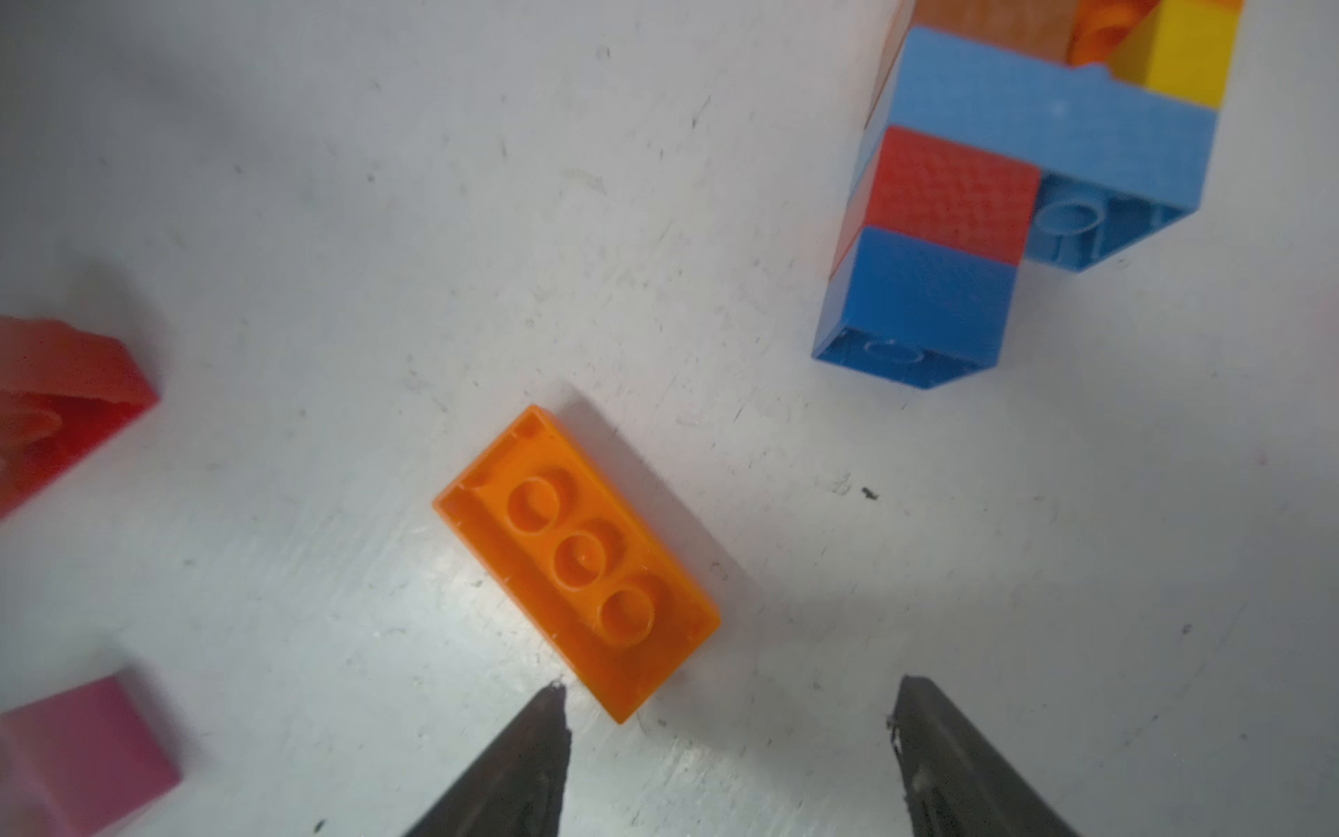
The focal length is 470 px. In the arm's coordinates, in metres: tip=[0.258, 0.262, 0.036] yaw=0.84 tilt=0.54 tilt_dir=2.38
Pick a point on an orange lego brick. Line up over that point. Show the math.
Orange lego brick: pixel (580, 566)
Going straight down, the gripper lands at: (720, 664)
Gap right in the image ~ -0.033 m
Gap up in the image ~ 0.023 m
Image right, in the arm's axes = (cos(yaw), sin(yaw)) = (cos(0.84), sin(0.84)) = (0.667, 0.745)
Image up, in the arm's axes = (-sin(yaw), cos(yaw)) = (-0.745, 0.667)
Move = gap right * image right + gap up * image up = -0.033 * (0.667, 0.745) + 0.023 * (-0.745, 0.667) = (-0.039, -0.009) m
Target = tip + move = (0.258, 0.262) + (-0.039, -0.009) = (0.219, 0.253) m
Length of the move = sqrt((-0.039)**2 + (-0.009)**2) = 0.040 m
Lined up already (within 0.02 m)? 0.040 >= 0.02, so no
